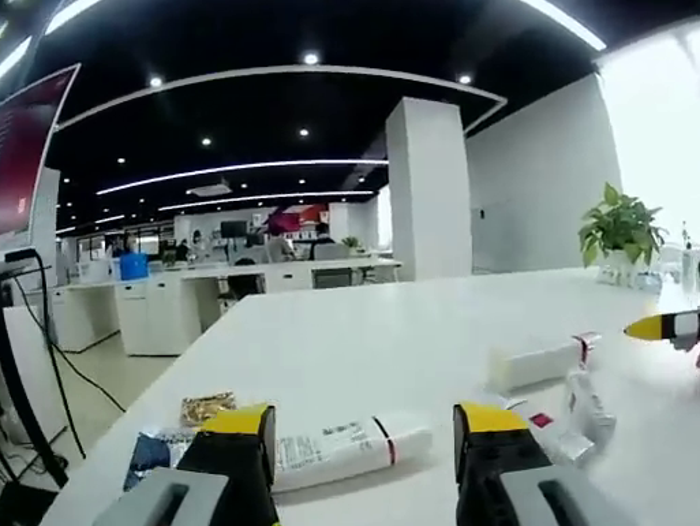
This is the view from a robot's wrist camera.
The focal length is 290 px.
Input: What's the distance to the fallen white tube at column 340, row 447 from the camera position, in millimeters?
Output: About 164 mm
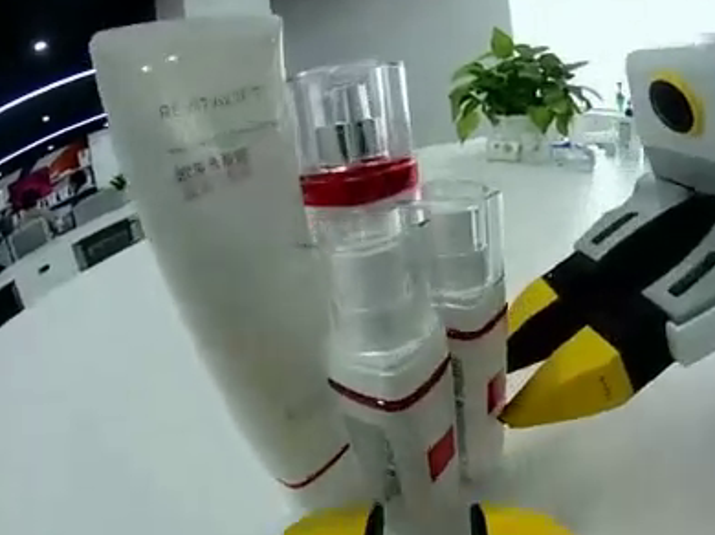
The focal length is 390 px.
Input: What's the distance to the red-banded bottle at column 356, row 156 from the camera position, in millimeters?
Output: About 128 mm
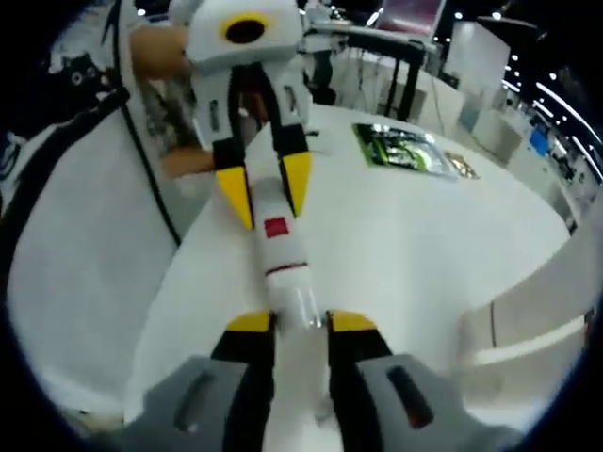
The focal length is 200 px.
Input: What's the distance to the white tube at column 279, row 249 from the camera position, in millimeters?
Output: About 121 mm
